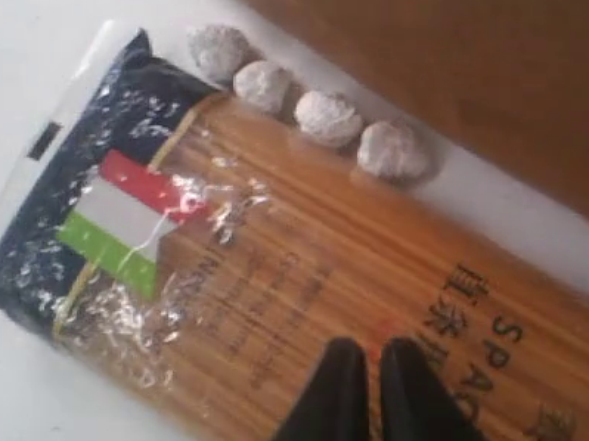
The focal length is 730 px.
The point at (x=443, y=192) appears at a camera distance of 211 mm.
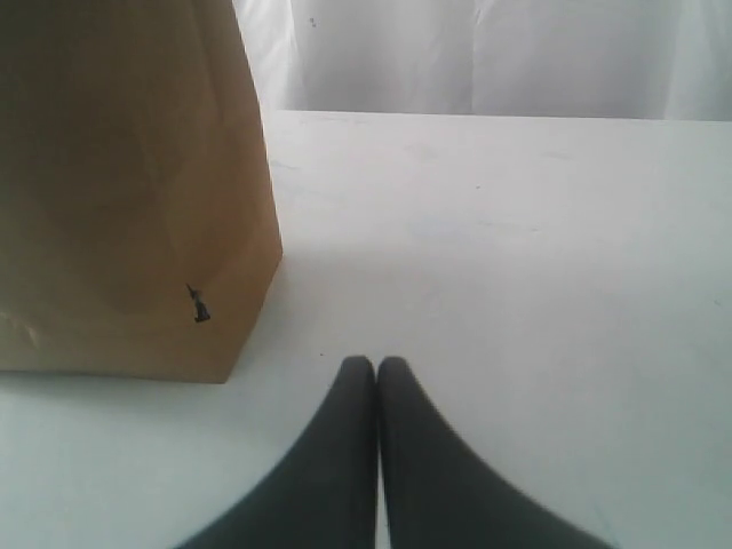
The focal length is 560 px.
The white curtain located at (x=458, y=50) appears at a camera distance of 755 mm.
